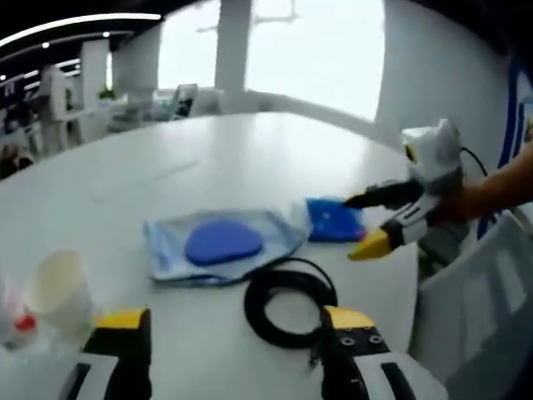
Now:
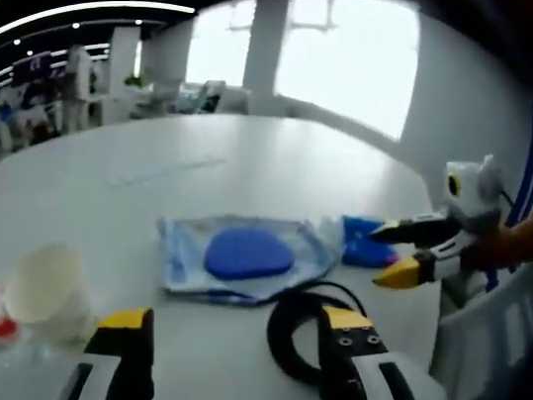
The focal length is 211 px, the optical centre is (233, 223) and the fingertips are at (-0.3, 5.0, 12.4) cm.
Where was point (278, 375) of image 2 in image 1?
[257, 344]
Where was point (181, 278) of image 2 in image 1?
[166, 268]
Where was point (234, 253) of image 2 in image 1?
[210, 243]
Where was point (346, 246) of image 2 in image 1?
[313, 226]
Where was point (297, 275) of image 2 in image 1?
[266, 255]
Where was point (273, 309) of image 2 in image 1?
[247, 286]
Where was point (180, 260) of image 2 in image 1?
[164, 253]
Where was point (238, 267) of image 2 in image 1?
[214, 254]
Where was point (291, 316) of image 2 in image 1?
[264, 291]
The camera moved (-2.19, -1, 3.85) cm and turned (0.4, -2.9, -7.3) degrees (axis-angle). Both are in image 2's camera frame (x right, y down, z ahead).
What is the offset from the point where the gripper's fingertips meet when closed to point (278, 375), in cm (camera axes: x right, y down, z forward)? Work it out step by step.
In image 1: (257, 344)
Lens distortion: too large to triangulate
Depth ≈ 14.6 cm
Right of the camera ≈ 4.0 cm
Down from the camera ≈ 13.4 cm
From the fingertips = (right, down, depth) - fingertips = (4.0, 13.4, 14.6) - (-0.3, 5.0, 12.4) = (4.3, 8.4, 2.2) cm
If I closed now, would that point be between the fingertips? no
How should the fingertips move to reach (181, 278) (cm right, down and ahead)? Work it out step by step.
In image 1: (166, 268)
Lens distortion: small
With the camera's turn undone = (166, 268) rotated by (-0.4, 2.9, 7.3) degrees = (172, 261)
Shift in y = 261 - 278 = -17 px
Pixels from centre = 261 - 223 = 38 px
Depth = (focal length · move down - pixels from centre · move ahead) / shift = (211 · (-1) - 38 · 3.85) / (-17) = (-211 - 146.3) / (-17) = -357.3 / (-17) = 21.0 cm
Right of the camera ≈ -5.3 cm
Down from the camera ≈ 5.7 cm
From the fingertips = (right, down, depth) - fingertips = (-5.3, 5.7, 21.0) - (-0.3, 5.0, 12.4) = (-5.0, 0.7, 8.6) cm
If I closed now, would that point be between the fingertips? no
